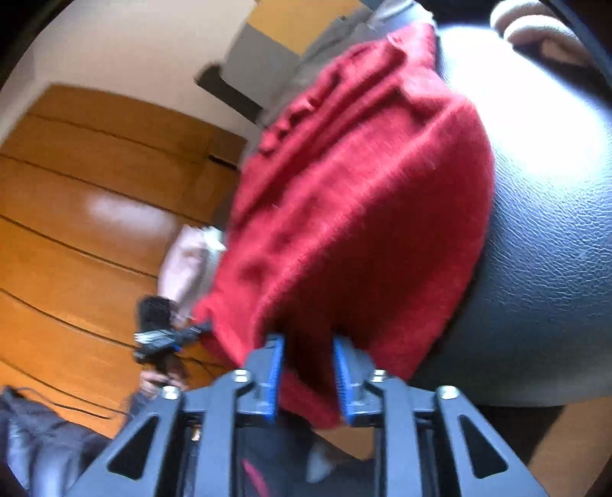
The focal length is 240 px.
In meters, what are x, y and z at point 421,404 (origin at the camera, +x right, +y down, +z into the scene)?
(0.038, 0.045, 0.061)

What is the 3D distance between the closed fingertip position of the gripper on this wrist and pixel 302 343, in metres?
0.01

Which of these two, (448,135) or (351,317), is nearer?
(448,135)

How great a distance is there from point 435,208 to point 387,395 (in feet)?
0.26

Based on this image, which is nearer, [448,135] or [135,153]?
[448,135]

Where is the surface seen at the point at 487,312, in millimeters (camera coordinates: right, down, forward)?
(104, 27, 105)

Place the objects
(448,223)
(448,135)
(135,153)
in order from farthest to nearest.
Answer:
(135,153) → (448,223) → (448,135)

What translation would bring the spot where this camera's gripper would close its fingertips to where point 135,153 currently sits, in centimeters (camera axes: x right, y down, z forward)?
(-92.2, -64.9, 79.6)

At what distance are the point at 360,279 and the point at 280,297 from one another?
3.7 centimetres

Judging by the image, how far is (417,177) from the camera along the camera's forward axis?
0.08 metres

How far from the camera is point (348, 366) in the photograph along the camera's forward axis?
0.08 metres

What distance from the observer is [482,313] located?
10.7 centimetres

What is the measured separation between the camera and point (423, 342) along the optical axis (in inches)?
4.55

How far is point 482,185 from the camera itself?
86mm

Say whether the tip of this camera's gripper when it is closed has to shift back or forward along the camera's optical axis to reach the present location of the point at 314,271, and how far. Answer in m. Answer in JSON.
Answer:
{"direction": "back", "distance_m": 0.029}

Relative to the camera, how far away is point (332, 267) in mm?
99

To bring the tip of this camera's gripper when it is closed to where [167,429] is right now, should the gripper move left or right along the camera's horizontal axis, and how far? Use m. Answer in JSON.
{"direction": "left", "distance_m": 0.041}

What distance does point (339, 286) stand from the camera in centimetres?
10.4

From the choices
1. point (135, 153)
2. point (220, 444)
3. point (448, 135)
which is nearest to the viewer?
point (220, 444)

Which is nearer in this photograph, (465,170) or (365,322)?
(465,170)

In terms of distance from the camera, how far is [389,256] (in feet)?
0.33

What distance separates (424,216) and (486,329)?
0.08 m

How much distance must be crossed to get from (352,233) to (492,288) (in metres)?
0.09

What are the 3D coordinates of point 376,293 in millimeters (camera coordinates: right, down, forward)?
(33, 13, 108)

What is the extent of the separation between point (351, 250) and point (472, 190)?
68 mm

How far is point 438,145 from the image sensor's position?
77mm

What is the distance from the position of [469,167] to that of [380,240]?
5.7cm
